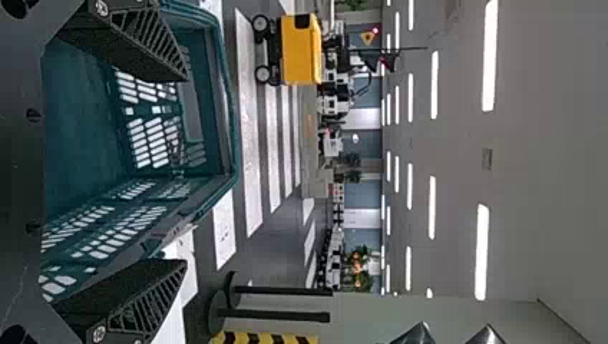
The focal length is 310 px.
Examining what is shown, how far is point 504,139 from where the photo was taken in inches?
130.49

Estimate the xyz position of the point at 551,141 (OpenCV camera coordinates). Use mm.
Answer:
(2043, -244, 2545)

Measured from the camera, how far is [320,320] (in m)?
2.214

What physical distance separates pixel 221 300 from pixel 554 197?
2.798m

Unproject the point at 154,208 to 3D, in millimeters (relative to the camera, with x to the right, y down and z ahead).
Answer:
(-156, 40, 322)

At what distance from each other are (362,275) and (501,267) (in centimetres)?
744.7

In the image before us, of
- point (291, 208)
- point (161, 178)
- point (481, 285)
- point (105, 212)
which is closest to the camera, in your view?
point (105, 212)

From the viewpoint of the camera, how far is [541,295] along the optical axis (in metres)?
2.679

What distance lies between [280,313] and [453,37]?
4742mm

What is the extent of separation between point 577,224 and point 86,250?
9.795 feet

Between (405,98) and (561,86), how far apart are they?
6.613m

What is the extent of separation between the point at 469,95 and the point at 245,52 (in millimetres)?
3065

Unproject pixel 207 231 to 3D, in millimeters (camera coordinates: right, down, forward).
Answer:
(-716, 451, 2294)

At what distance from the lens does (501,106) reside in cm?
338.1

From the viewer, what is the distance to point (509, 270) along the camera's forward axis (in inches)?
125.68

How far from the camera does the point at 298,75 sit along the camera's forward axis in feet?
11.466

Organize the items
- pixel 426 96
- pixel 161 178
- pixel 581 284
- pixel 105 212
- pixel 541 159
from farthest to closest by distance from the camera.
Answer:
pixel 426 96
pixel 541 159
pixel 581 284
pixel 161 178
pixel 105 212

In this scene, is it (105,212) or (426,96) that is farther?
(426,96)

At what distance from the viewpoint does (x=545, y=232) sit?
262.0 cm

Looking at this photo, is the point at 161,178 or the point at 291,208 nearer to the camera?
the point at 161,178

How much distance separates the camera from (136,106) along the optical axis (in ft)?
1.291

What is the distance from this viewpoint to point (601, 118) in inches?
80.56
